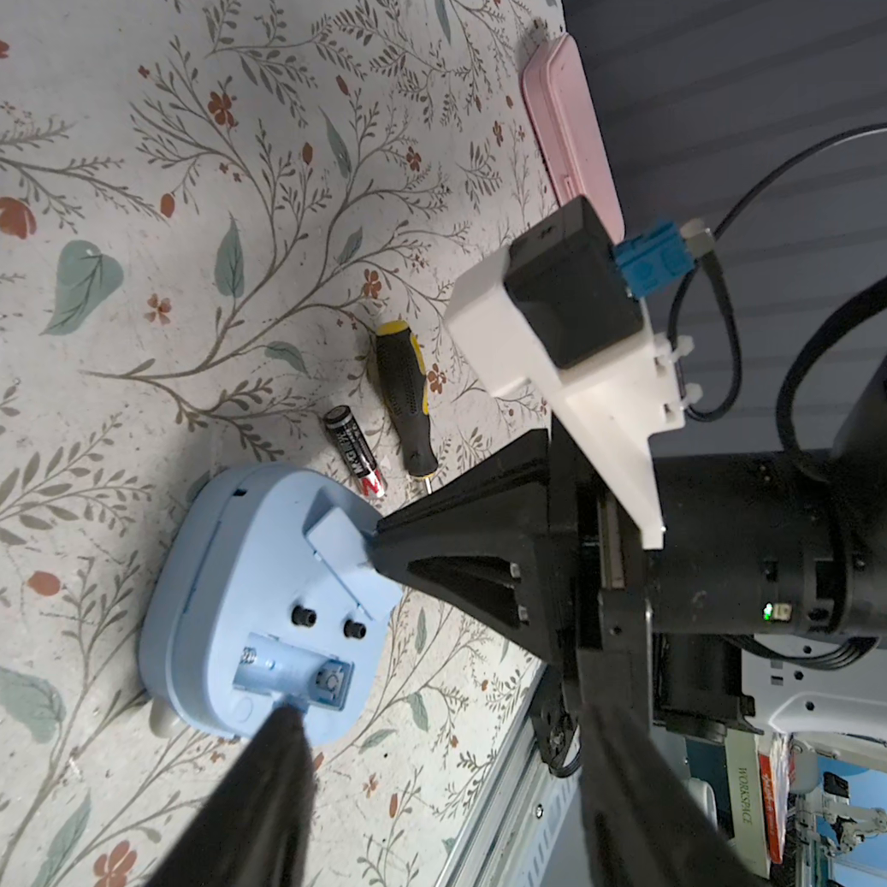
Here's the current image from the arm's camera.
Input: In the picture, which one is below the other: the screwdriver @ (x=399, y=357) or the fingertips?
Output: The fingertips
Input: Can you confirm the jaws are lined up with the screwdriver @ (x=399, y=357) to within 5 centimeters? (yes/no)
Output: Yes
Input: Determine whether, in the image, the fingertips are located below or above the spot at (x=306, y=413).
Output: Below
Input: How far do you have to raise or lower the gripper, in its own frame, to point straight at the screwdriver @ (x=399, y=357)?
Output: Down by 2.3 centimeters
